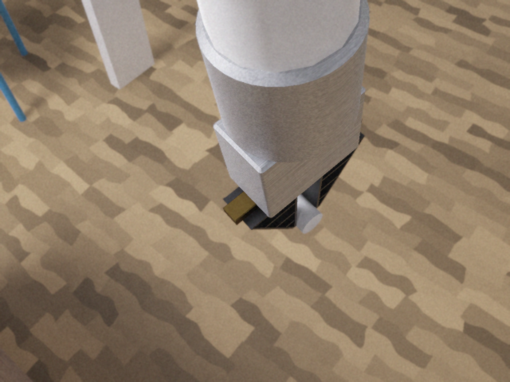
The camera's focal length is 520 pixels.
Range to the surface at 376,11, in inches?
86.0in
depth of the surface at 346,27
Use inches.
6.5in
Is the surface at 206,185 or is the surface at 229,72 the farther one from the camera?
the surface at 206,185
